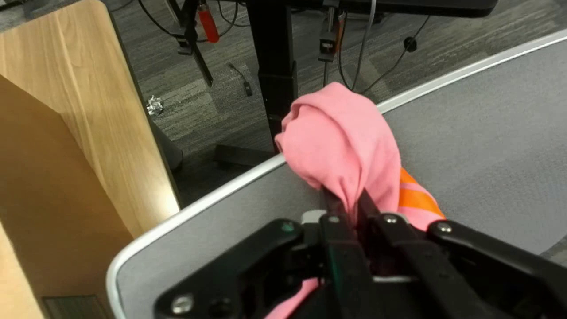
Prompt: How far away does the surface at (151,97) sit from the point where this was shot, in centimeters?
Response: It's about 151.6 centimeters away.

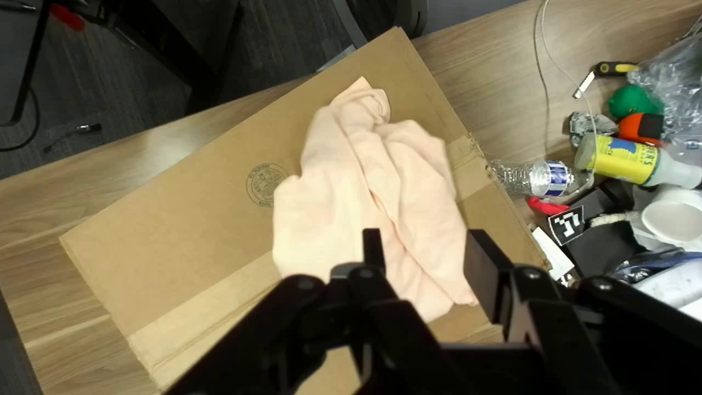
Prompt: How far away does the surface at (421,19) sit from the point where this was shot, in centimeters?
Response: It's about 70.6 centimeters away.

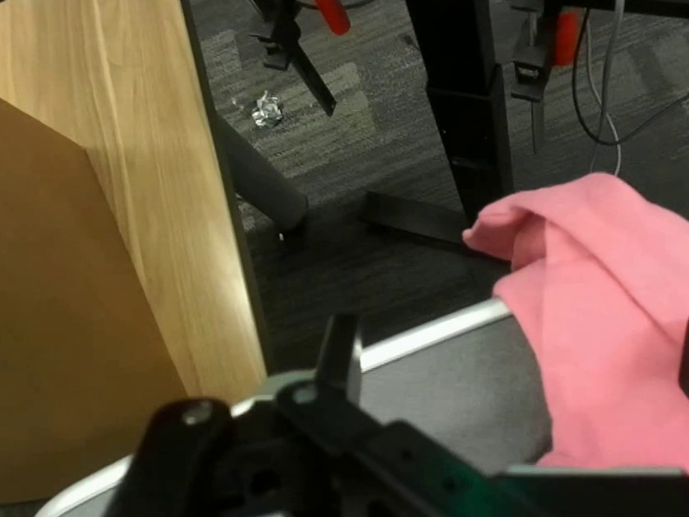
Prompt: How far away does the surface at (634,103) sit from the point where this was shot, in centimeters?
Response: It's about 130.1 centimeters away.

